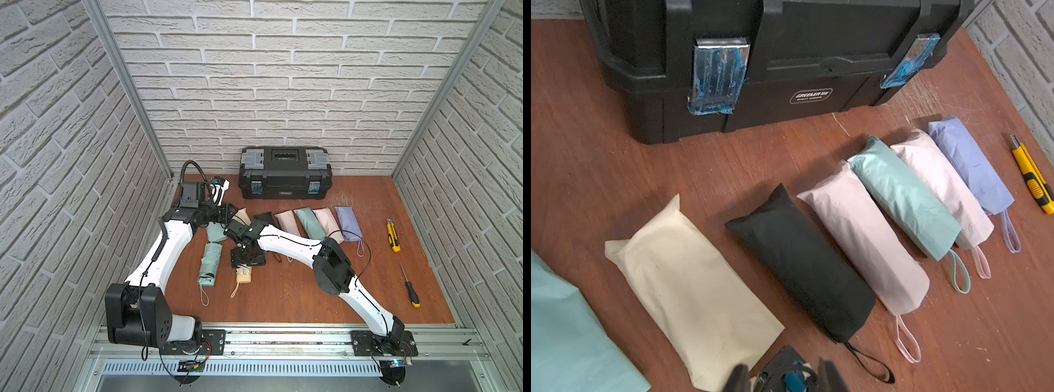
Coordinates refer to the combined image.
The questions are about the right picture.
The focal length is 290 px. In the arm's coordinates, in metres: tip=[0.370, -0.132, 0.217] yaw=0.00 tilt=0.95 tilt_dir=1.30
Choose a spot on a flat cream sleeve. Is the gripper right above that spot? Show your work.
Flat cream sleeve: at (692, 286)
Spot straight below the gripper: (714, 358)
Gap right in the picture ≈ -0.026 m
Gap up in the picture ≈ 0.058 m
Picture right, in the arm's axes = (cos(yaw), sin(yaw)) = (cos(0.00), sin(0.00)) = (1.000, 0.000)
Picture up, in the arm's axes = (-sin(yaw), cos(yaw)) = (0.000, 1.000)
Move = gap right × picture right + gap up × picture up = -0.026 × (1.000, 0.000) + 0.058 × (0.000, 1.000) = (-0.026, 0.058) m
New position = tip + move = (0.370, -0.132) + (-0.026, 0.058) = (0.344, -0.074) m
Length of the move = √((-0.026)² + 0.058²) = 0.064 m
Lined up (within 0.02 m)? 0.064 ≥ 0.02, so no
